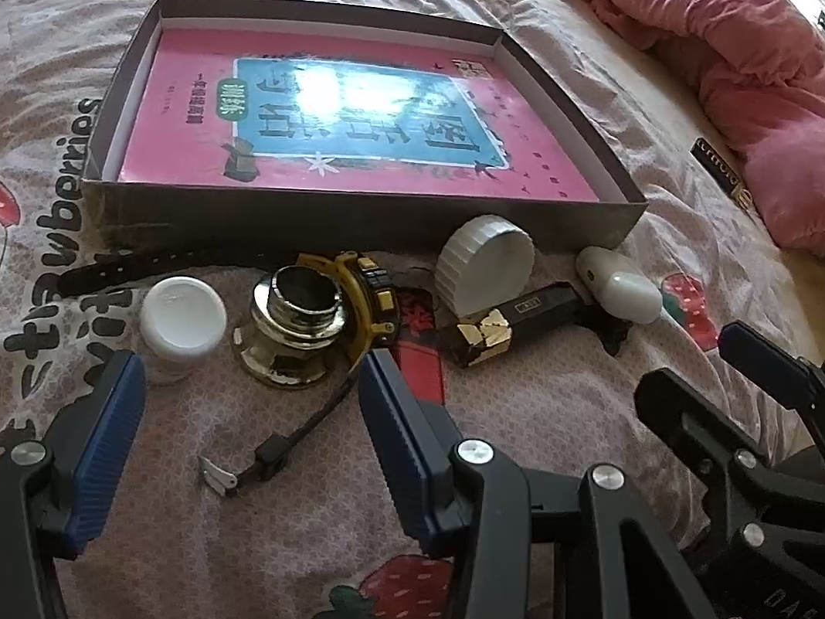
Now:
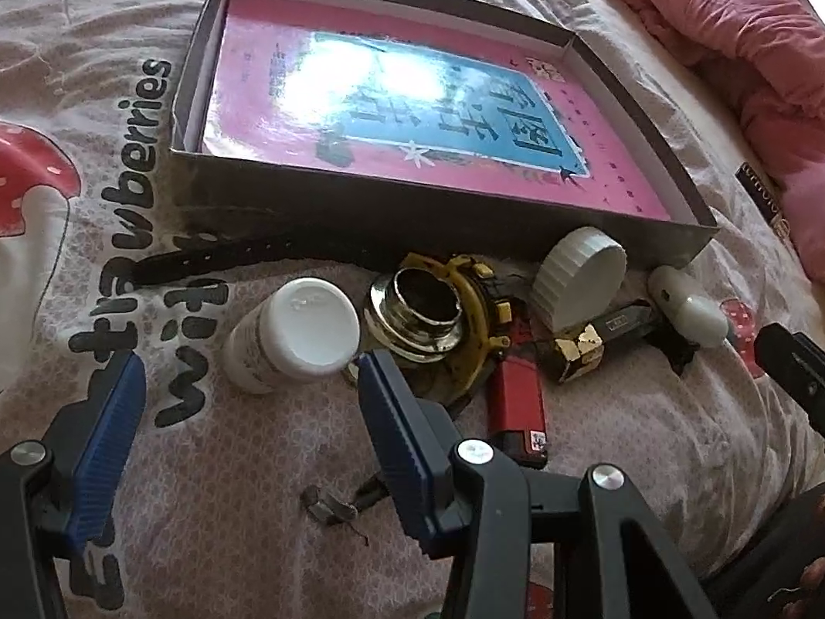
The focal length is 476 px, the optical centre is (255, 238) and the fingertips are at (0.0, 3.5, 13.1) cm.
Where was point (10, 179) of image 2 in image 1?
out of view
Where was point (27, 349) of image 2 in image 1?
out of view
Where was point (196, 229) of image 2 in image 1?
[117, 246]
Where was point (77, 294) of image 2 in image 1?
[13, 305]
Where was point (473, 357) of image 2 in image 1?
[361, 344]
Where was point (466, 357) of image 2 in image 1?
[357, 345]
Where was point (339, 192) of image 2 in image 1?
[239, 205]
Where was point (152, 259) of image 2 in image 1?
[71, 272]
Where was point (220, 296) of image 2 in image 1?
[126, 300]
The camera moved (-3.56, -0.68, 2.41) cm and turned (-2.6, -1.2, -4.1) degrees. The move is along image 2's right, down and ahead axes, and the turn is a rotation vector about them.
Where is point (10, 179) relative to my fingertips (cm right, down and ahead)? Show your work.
Match in image 1: out of view, so can't triangulate
Depth: about 17.5 cm
Right of the camera: about -10.0 cm
Down from the camera: about -2.4 cm
Offset = (right, down, depth) - fingertips = (-10.0, -2.4, 17.5) - (0.0, 3.5, 13.1) = (-10.0, -5.9, 4.4) cm
If I closed now, would that point be between the fingertips? no
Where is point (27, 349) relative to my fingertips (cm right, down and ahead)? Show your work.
Match in image 1: out of view, so can't triangulate
Depth: about 14.0 cm
Right of the camera: about -7.5 cm
Down from the camera: about 3.6 cm
Offset = (right, down, depth) - fingertips = (-7.5, 3.6, 14.0) - (0.0, 3.5, 13.1) = (-7.5, 0.1, 0.9) cm
If I closed now, would that point be between the fingertips? no
